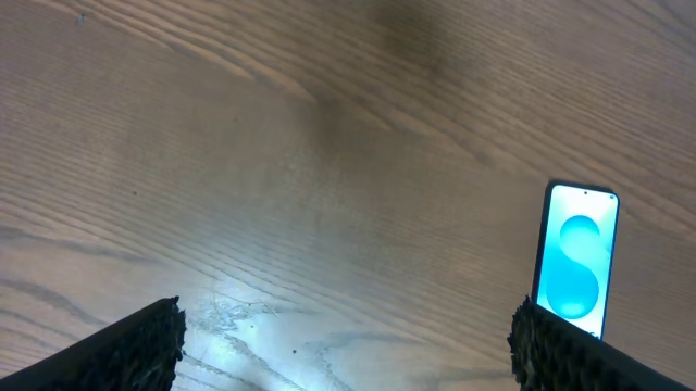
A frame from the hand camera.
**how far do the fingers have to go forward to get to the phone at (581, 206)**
Close to 0.235m.

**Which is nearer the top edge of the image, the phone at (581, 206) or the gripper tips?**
The phone at (581, 206) is closer to the top edge than the gripper tips.

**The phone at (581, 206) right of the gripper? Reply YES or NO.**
YES

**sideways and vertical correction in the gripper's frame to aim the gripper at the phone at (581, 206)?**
Move 0.227m to the right and 0.089m down.

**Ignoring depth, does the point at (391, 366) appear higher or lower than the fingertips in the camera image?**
The point at (391, 366) is lower in the camera image.

